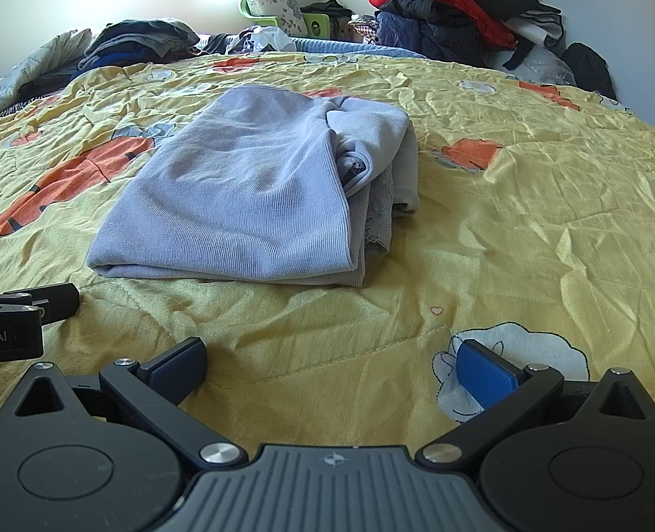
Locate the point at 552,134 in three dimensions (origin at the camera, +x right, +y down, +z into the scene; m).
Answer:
(0.257, -0.149, 0.359)

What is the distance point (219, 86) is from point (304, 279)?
456mm

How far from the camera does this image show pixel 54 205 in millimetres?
239

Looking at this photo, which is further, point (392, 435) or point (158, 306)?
point (158, 306)

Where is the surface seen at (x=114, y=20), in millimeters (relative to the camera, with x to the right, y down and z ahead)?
(-1235, -1398, 1579)

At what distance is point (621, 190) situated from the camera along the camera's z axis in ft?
0.86

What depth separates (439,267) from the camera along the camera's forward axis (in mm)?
182

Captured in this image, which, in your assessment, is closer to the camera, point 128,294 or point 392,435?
point 392,435

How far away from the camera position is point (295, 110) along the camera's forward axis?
1.062 ft

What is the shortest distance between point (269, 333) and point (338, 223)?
0.06 metres

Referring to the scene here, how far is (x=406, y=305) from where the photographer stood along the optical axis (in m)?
0.17

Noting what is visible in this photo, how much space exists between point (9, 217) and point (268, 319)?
10.23 inches

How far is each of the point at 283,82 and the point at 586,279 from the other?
1.573 ft

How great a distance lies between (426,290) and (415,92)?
1.264 feet

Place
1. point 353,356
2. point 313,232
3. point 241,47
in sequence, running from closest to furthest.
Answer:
point 353,356, point 313,232, point 241,47

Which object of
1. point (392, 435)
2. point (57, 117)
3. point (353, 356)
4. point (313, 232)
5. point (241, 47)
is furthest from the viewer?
point (241, 47)

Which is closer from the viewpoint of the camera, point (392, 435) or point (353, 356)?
point (392, 435)

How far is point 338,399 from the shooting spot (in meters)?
0.13

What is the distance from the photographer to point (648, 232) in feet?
0.70

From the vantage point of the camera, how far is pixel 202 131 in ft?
0.85

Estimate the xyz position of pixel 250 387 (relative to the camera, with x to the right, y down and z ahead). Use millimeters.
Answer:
(-29, 46, 135)

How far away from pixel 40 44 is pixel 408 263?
2.31 meters

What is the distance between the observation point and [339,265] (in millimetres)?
154
